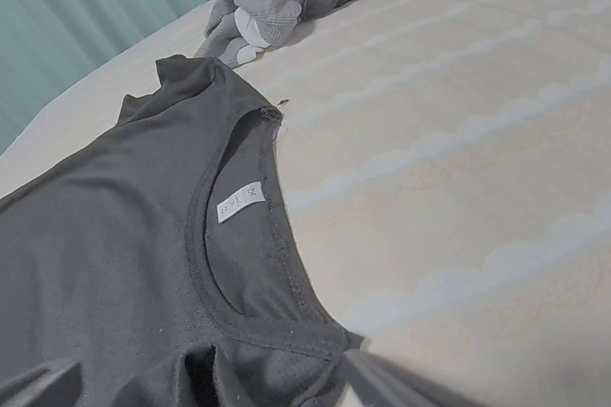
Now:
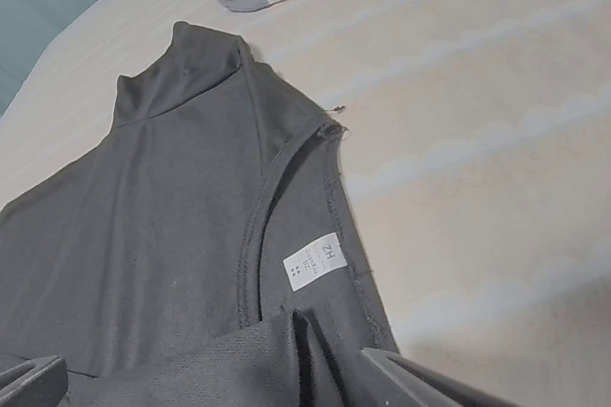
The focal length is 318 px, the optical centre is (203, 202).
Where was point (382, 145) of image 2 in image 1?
[323, 164]
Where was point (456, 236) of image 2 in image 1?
[395, 234]
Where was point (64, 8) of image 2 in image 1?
[63, 74]
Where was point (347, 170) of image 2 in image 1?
[289, 187]
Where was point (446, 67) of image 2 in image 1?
[387, 96]
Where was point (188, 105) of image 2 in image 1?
[154, 145]
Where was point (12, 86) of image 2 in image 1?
[5, 142]
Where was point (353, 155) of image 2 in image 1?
[295, 175]
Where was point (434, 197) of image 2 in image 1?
[372, 202]
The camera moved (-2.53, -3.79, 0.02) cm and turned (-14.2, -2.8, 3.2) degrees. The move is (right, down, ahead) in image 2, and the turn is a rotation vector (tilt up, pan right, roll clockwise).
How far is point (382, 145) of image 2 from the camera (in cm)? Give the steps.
Same point in image 1: (323, 164)
Lens distortion: too large to triangulate
Depth by eye: about 16.7 cm
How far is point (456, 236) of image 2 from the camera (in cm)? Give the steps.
Same point in image 1: (395, 234)
Lens distortion: too large to triangulate
Depth by eye: about 12.3 cm
